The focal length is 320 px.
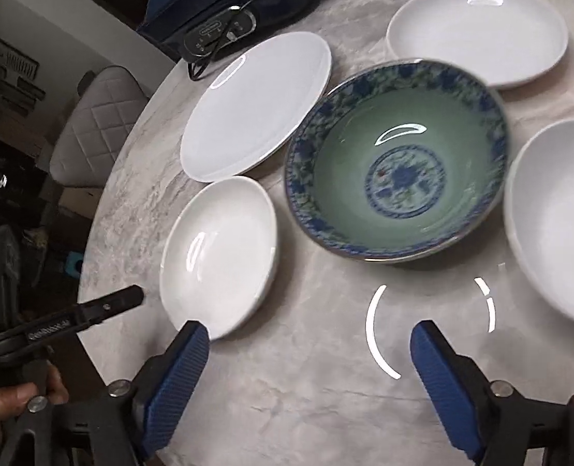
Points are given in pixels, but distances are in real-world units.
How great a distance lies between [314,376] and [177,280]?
0.635 ft

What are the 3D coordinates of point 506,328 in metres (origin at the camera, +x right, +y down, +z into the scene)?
(0.128, 0.056, 0.148)

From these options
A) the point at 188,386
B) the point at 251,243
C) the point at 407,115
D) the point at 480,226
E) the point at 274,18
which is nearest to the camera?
the point at 188,386

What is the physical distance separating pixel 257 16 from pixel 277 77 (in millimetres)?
128

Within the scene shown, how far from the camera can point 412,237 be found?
19.3 centimetres

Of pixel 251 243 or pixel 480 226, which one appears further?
pixel 251 243

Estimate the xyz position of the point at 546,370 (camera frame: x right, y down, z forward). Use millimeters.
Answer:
(147, 78, 123)

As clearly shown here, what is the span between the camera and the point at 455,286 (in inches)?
6.95

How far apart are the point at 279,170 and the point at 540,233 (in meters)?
0.234

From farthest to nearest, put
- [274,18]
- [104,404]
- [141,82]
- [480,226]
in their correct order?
[141,82] → [274,18] → [480,226] → [104,404]

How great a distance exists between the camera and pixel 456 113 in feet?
0.592

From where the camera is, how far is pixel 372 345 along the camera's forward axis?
0.197 m

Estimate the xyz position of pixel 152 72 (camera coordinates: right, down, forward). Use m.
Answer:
(-0.942, -1.109, 1.855)

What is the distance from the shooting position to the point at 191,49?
47.1 centimetres

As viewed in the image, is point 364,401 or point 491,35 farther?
point 491,35

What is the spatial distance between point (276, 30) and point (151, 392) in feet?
1.677

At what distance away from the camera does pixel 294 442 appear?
0.201 metres

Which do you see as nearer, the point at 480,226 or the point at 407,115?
the point at 480,226

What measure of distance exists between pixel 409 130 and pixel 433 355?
17.6 centimetres

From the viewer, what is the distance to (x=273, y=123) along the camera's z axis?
0.341 m

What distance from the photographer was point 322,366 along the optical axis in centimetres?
21.2

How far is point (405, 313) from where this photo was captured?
191 millimetres

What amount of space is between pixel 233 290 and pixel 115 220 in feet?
1.228
